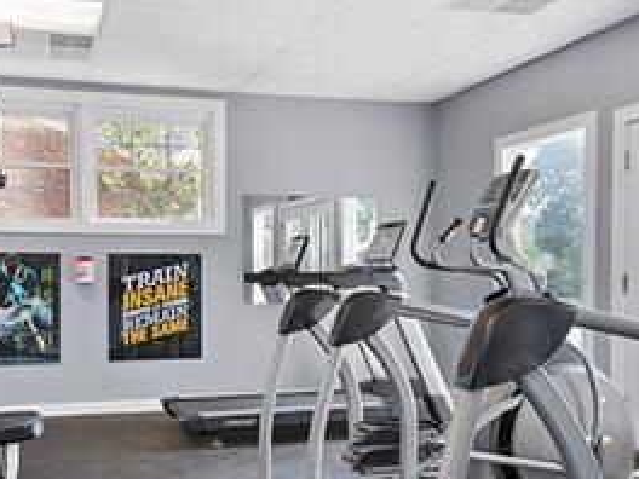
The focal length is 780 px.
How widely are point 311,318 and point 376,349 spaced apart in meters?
0.36

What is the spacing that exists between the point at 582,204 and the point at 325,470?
2.43m

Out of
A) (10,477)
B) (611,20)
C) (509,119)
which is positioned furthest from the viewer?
(509,119)

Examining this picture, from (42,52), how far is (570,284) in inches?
152

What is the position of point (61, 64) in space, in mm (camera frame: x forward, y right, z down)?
(5406, -1807, -1209)

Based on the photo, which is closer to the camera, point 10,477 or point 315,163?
point 10,477

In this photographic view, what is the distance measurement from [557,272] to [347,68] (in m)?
2.06

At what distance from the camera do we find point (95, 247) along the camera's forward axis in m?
5.88

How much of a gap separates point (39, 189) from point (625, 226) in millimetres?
4031

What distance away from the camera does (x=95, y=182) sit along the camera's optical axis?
5.92 meters

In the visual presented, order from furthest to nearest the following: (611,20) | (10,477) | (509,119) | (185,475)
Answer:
1. (509,119)
2. (611,20)
3. (185,475)
4. (10,477)

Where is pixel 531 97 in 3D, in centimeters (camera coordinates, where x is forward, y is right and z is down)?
(574, 144, -95)

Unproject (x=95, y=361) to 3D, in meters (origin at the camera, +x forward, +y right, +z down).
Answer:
(5.83, -1.75, 0.95)

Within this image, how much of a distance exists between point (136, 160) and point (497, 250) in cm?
390

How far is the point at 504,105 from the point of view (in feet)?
19.9

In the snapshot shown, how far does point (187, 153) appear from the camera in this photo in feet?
20.7

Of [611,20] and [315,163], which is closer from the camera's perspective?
[611,20]

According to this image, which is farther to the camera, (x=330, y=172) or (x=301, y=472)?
(x=330, y=172)

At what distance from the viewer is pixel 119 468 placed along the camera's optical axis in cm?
421

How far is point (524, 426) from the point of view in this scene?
11.9ft

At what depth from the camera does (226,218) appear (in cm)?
630

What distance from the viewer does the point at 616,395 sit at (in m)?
3.65

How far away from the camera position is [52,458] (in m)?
4.39
